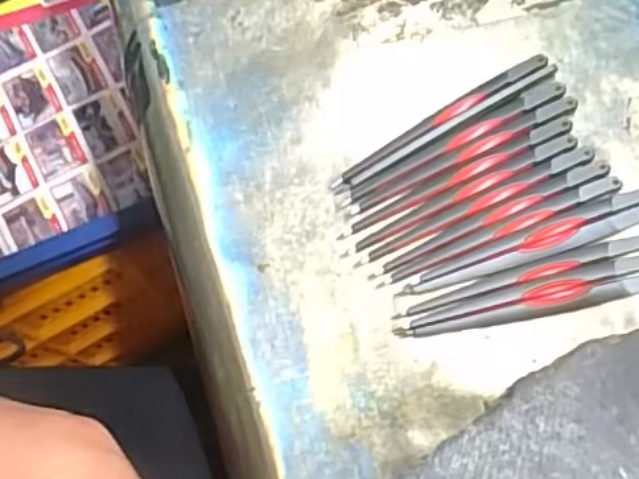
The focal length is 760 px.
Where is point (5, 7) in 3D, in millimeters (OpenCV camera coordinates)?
(-275, -204, 679)

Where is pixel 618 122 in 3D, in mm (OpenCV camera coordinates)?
(128, -50, 321)

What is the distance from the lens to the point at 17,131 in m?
0.658

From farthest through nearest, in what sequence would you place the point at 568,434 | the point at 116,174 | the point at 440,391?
the point at 116,174, the point at 440,391, the point at 568,434

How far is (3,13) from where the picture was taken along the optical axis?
0.679 m

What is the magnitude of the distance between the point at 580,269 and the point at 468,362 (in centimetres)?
5.9

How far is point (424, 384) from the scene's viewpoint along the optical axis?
29.3 cm

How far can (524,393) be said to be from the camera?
9.23 inches

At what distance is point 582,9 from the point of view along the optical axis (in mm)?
339

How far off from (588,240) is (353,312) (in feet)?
0.327

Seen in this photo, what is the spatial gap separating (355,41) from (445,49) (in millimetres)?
40

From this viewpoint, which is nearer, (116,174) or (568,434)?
(568,434)

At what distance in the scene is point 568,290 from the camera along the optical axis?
0.298 meters

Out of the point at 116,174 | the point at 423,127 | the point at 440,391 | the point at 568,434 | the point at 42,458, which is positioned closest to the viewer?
the point at 42,458

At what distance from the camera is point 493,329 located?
0.978 ft

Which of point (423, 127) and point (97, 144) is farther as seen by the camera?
point (97, 144)

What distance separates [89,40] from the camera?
2.217 ft

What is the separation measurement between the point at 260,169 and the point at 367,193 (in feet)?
0.154

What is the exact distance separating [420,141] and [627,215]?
3.56 inches

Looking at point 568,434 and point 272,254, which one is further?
point 272,254

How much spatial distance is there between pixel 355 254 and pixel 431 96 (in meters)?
0.077

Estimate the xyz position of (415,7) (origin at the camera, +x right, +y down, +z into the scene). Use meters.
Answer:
(0.044, -0.105, 0.344)

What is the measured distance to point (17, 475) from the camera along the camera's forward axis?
0.538 ft
